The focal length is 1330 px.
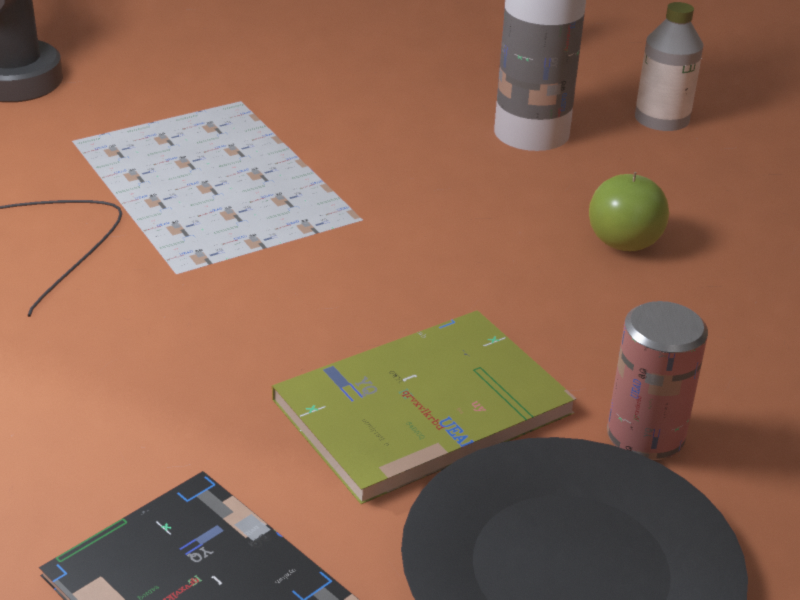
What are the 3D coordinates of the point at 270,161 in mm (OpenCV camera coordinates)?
(-144, -154, 1486)

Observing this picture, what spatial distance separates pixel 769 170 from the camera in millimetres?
1508

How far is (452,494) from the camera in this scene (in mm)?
1052

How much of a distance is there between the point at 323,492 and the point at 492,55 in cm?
82.6

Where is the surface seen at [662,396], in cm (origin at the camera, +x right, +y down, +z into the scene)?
(21.0, 7.7, 106.5)

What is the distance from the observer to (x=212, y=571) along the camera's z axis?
98.4 cm

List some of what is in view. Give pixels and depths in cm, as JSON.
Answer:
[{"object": "book", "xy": [420, 404], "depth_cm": 113.3}]

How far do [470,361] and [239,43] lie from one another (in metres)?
0.72

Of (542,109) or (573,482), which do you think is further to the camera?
(542,109)

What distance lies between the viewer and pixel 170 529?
40.02 inches

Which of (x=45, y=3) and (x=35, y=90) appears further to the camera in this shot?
(x=45, y=3)

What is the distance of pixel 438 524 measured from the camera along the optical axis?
3.367 feet

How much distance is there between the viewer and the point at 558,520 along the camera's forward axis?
1.05 metres

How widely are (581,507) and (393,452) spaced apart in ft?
0.52

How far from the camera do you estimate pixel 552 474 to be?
108.0 cm

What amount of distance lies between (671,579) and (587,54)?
90.7 cm

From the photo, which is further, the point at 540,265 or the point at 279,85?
the point at 279,85

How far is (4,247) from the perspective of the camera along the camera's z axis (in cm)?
133.2
